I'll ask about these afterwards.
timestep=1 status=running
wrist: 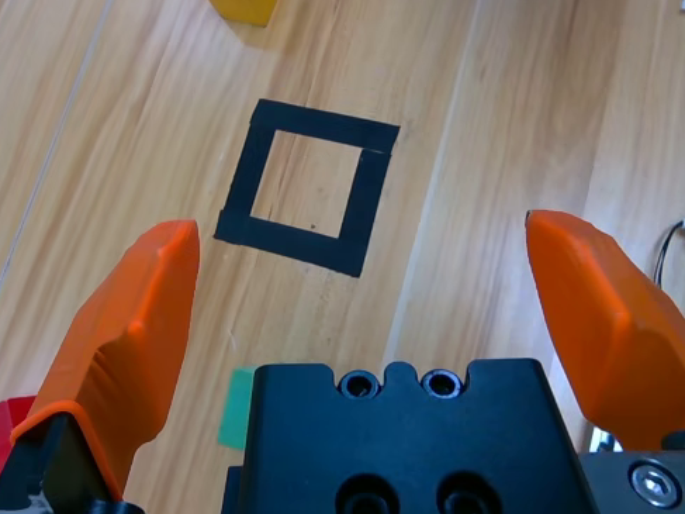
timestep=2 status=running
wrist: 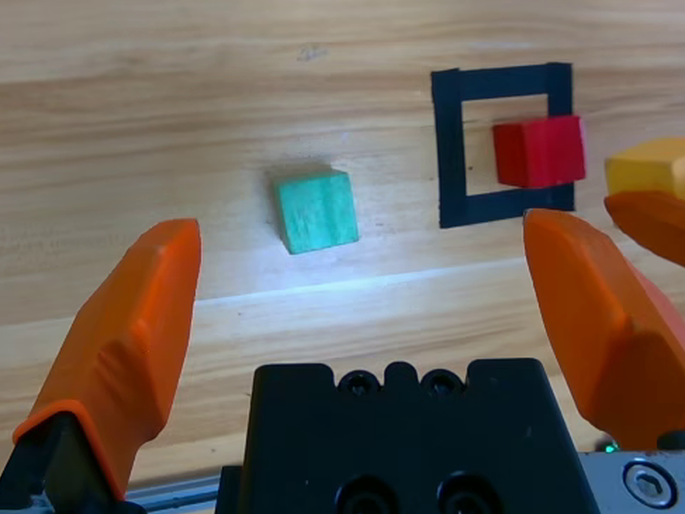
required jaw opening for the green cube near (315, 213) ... 4.1 centimetres
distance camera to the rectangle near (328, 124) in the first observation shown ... 37.4 centimetres
